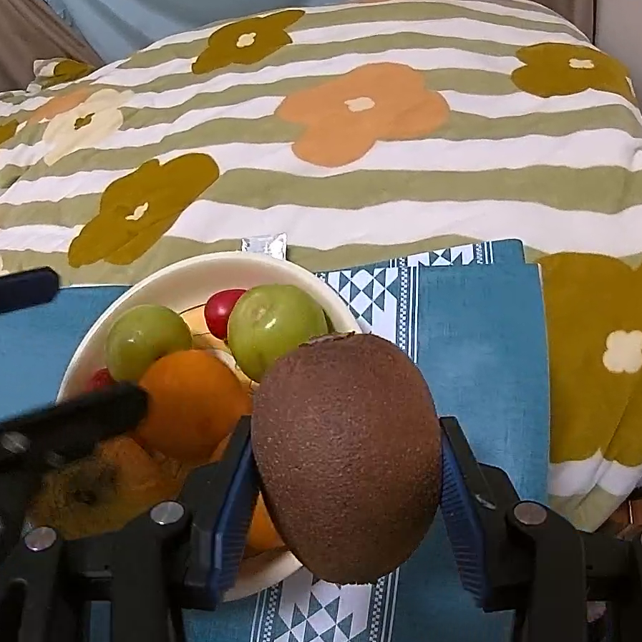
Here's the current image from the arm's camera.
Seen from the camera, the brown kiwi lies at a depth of 9.6 centimetres.
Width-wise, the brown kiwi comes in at 4.4 centimetres.
